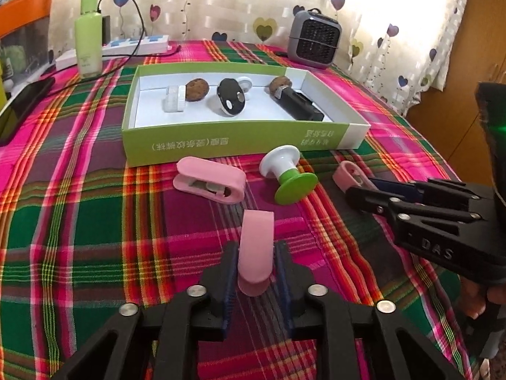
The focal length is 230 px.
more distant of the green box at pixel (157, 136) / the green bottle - The green bottle.
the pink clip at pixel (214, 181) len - 4 centimeters.
